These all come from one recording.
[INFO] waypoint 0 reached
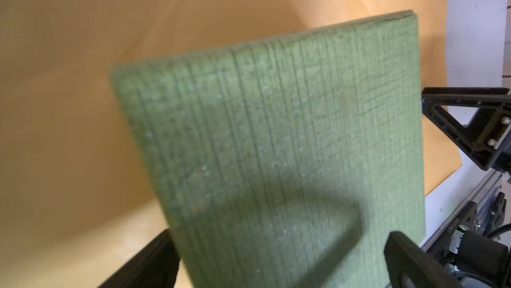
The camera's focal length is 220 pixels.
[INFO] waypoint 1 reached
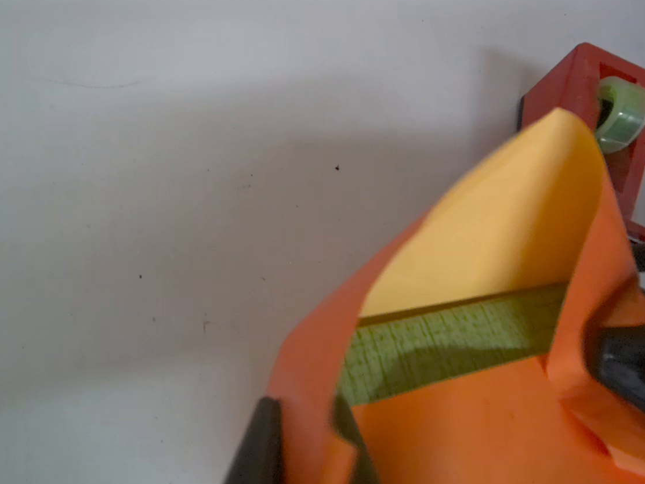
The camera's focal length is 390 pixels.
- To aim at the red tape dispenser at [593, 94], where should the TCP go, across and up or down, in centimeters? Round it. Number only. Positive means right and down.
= (20, -3)
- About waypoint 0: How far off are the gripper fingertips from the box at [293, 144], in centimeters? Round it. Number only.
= 5
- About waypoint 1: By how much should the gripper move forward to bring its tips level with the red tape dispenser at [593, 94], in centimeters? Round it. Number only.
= 20
